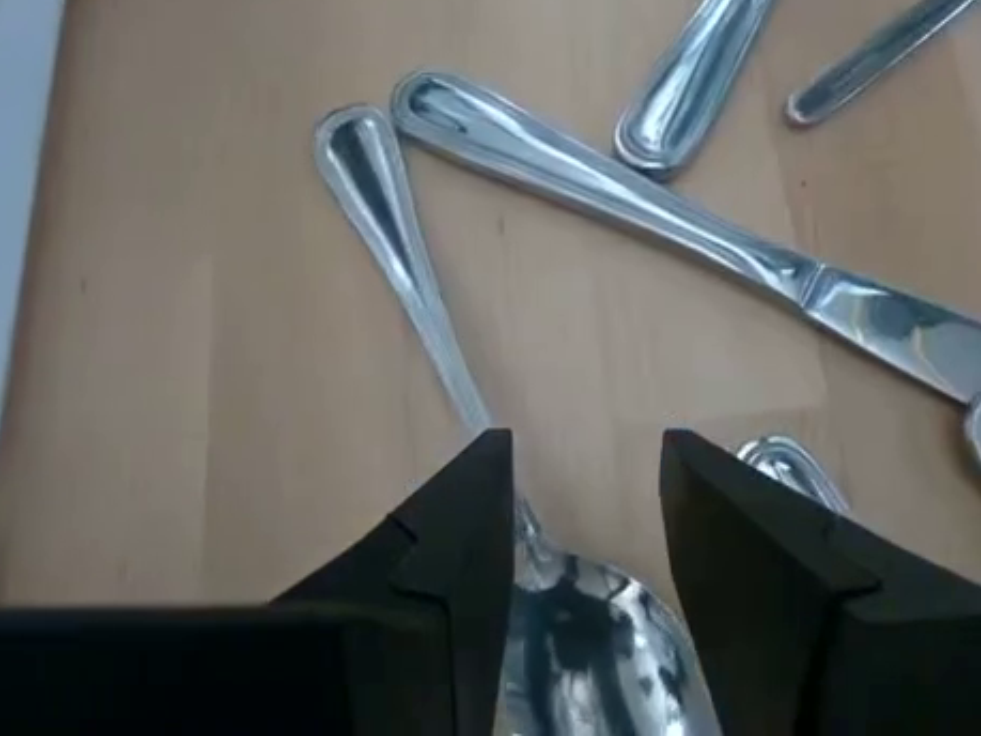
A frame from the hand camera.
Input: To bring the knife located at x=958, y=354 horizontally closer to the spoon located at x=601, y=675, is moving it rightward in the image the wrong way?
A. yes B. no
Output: A
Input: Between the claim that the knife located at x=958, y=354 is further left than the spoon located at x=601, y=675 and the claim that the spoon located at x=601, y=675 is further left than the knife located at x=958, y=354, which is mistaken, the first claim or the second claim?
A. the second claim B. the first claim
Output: B
